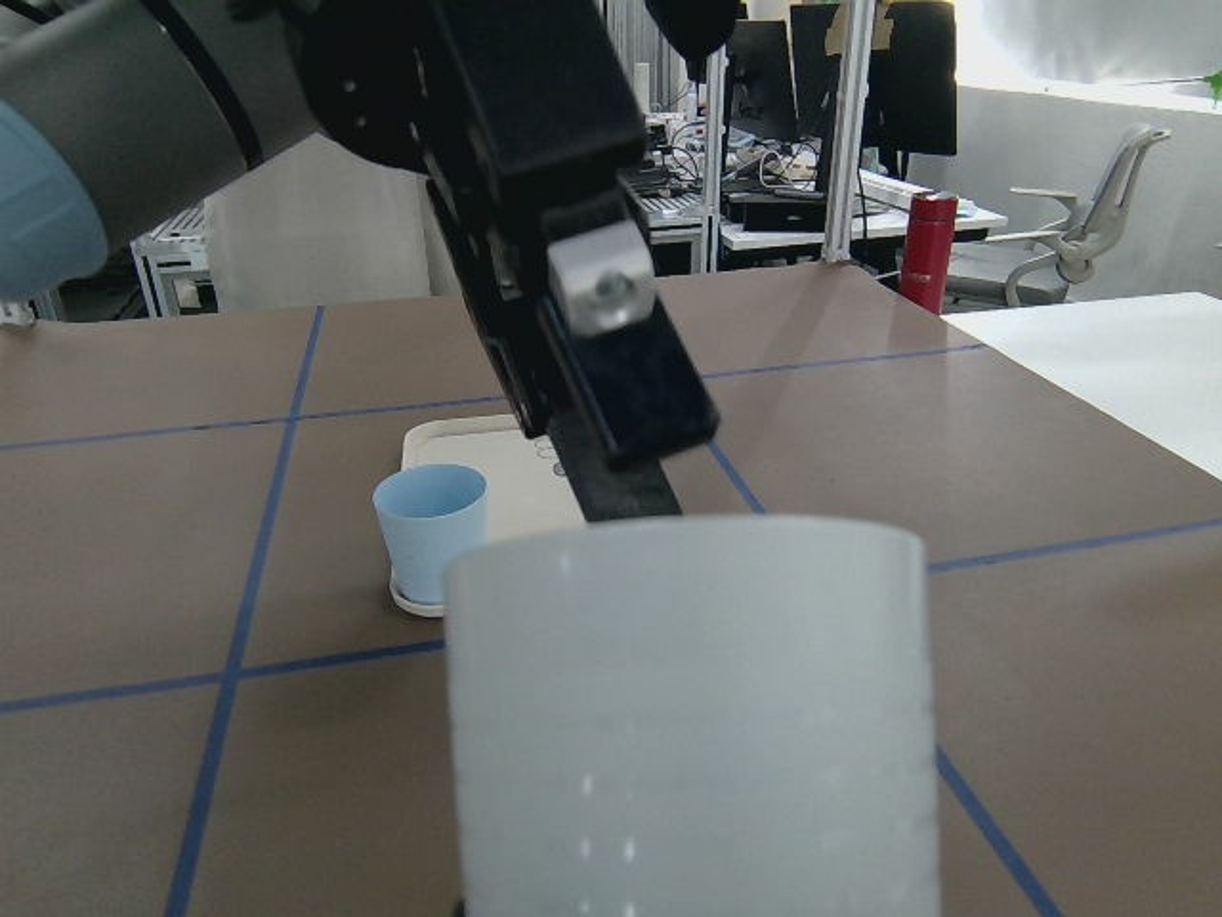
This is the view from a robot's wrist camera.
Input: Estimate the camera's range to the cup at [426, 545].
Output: 22.9 inches.
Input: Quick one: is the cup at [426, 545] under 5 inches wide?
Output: Yes.
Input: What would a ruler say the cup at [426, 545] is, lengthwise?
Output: 3.9 inches.
